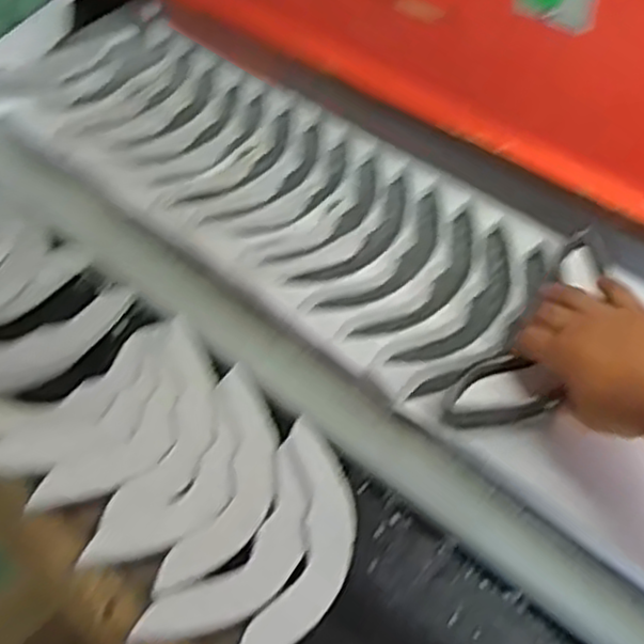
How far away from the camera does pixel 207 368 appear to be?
0.68 metres

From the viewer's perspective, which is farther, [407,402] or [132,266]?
[132,266]

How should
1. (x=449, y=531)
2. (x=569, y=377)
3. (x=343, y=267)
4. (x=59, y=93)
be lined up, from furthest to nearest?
(x=59, y=93) → (x=343, y=267) → (x=449, y=531) → (x=569, y=377)

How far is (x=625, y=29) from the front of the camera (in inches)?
22.38

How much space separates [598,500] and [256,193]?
416 millimetres

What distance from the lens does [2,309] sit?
0.71m

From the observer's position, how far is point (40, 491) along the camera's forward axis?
0.58 meters

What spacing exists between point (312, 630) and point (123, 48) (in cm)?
67.8

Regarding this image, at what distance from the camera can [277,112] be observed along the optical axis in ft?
2.73

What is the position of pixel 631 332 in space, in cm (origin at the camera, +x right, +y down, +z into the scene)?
(20.5, 0.7, 50.9)

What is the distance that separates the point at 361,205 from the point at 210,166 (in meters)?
0.16

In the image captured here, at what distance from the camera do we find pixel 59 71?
0.90m

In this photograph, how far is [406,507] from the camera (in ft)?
2.04

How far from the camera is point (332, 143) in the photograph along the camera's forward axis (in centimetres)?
79.6

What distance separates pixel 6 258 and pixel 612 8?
1.857 ft

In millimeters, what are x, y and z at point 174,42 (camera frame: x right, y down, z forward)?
(-173, -329, 907)

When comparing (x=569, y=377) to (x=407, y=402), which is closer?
(x=569, y=377)

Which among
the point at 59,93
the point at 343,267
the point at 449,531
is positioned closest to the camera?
the point at 449,531

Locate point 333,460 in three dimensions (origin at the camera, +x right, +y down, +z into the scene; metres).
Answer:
(0.010, 0.108, 0.637)

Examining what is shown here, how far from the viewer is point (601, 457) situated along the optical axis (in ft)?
1.85

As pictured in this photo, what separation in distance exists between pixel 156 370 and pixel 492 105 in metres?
0.36

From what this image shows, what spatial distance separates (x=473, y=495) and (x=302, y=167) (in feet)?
1.20
